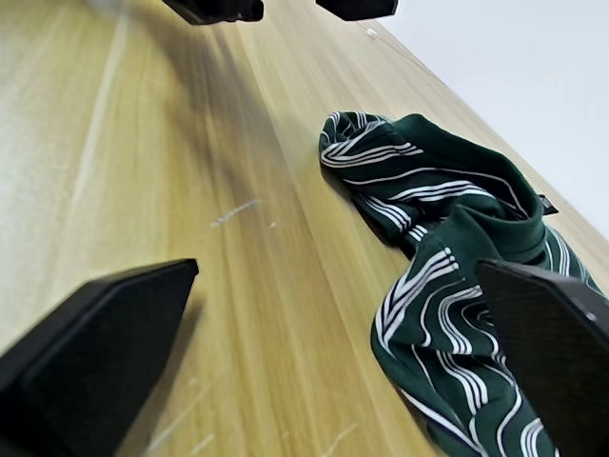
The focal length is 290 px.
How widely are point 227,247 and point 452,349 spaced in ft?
0.379

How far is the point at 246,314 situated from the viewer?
4.72 inches

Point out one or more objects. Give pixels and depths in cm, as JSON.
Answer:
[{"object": "T-shirt", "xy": [458, 257], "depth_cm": 13.2}]

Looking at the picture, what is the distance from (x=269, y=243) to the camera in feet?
0.491

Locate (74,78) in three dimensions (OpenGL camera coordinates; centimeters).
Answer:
(-12.6, 8.9, -15.2)

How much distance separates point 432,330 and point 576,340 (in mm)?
85

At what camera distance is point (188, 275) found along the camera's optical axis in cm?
8.8

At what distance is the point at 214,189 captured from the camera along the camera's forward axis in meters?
0.154

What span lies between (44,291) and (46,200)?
0.039m

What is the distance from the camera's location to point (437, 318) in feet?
0.453

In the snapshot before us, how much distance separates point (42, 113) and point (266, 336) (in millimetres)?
142

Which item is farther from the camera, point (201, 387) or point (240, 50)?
point (240, 50)

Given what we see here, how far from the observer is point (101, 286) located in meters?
0.062

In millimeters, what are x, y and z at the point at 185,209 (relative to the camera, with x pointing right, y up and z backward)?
(-60, 17, -137)

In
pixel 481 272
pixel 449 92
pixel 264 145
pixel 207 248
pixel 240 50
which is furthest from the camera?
pixel 449 92

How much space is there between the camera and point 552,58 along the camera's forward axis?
535 millimetres

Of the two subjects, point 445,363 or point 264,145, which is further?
point 264,145

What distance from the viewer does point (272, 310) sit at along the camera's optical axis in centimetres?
12.6
